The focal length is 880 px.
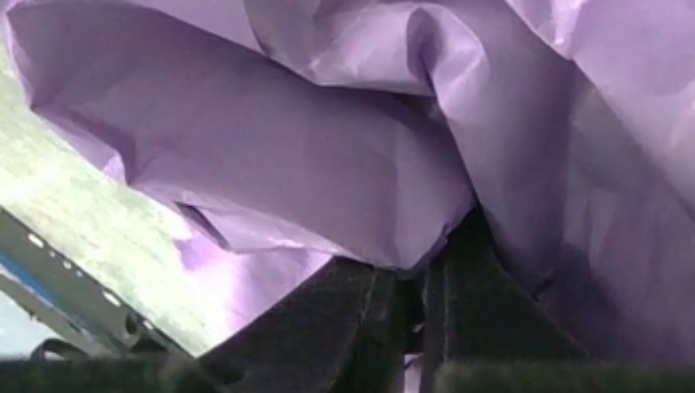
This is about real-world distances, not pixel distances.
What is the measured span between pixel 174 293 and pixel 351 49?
226mm

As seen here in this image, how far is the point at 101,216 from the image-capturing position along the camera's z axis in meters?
0.30

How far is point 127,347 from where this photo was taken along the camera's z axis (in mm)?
400

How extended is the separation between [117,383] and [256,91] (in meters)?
0.08

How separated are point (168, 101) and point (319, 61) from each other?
20 mm

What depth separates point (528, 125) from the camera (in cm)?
10.3

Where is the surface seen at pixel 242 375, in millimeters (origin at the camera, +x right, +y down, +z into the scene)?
(-8, 15, 76)

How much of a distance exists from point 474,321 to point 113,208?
214 millimetres

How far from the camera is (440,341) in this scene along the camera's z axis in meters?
0.09

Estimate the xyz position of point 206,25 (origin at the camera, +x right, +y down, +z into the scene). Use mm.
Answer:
(-16, -19, 100)

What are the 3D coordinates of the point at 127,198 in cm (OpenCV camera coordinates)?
(-6.3, 0.0, 26.8)

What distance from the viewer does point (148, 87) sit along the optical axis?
0.11m

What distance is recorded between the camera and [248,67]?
113mm

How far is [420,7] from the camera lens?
99mm

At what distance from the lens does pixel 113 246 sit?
1.035 ft

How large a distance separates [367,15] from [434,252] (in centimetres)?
3.1

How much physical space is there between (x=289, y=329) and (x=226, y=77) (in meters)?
0.04

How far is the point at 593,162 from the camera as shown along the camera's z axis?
106 mm
